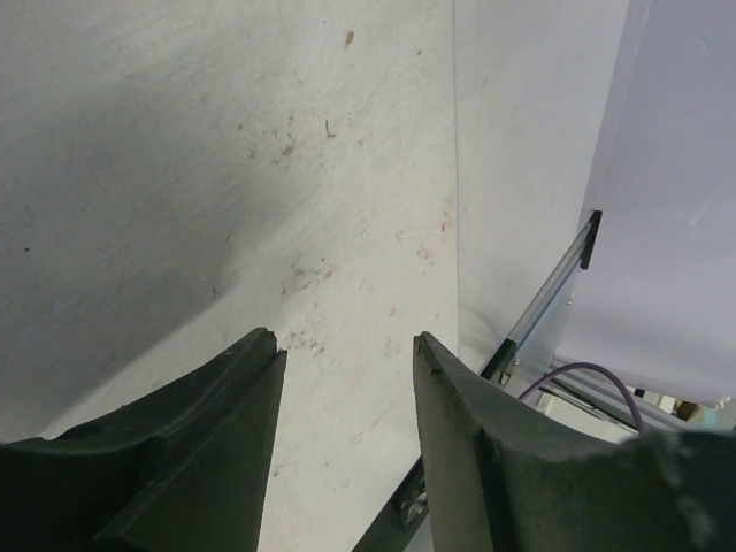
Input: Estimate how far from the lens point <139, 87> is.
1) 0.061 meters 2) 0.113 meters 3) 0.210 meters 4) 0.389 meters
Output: 2
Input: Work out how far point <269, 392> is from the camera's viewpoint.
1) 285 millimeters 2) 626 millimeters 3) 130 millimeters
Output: 3
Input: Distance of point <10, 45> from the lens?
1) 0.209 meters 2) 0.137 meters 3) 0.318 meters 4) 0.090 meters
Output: 4
